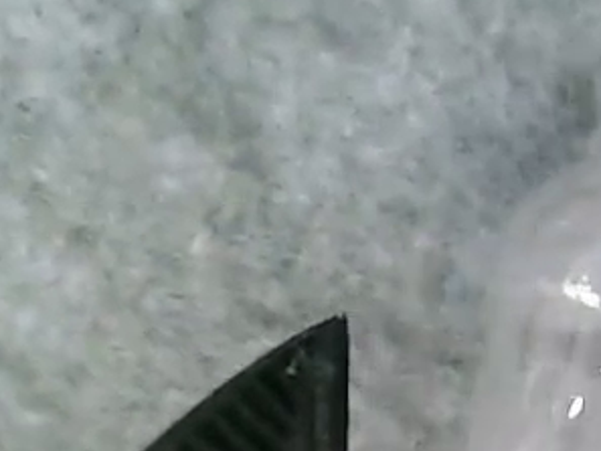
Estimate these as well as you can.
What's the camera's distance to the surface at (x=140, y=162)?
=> 6.1in
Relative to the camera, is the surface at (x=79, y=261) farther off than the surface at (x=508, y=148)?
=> yes
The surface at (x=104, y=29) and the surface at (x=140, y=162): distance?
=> 0.9in
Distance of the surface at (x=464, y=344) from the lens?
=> 6.2in
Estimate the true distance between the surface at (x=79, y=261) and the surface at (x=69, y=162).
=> 0.8in
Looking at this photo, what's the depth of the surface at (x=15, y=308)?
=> 7.1in
